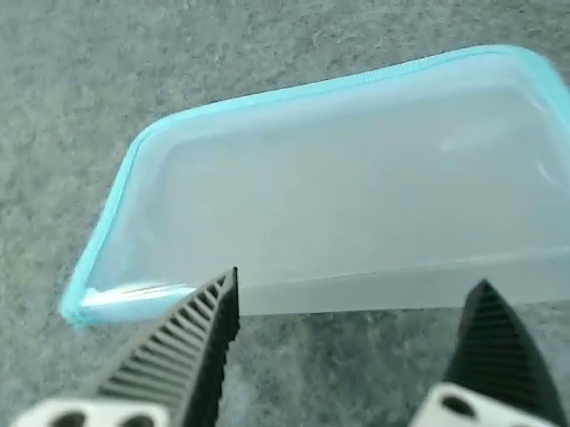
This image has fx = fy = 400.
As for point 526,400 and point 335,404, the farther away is point 335,404.
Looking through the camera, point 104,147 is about 247mm away.
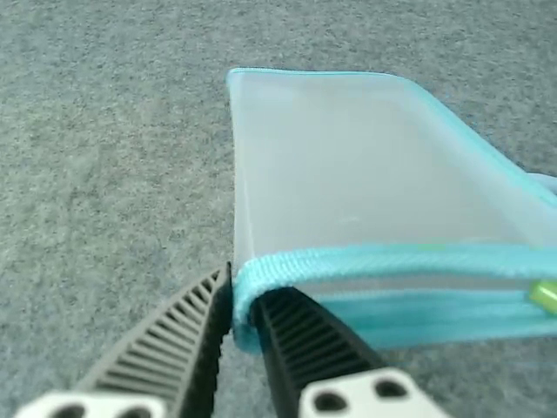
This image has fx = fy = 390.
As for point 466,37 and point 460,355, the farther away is point 466,37.
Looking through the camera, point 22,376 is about 185mm away.
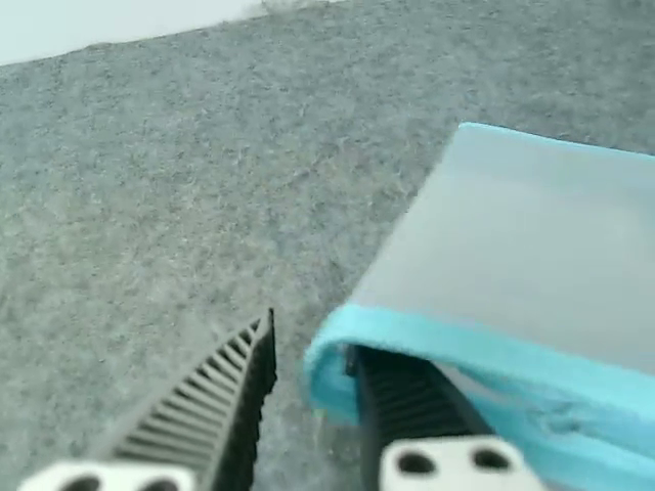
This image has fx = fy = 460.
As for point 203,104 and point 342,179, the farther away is point 203,104.
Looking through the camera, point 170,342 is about 225mm away.
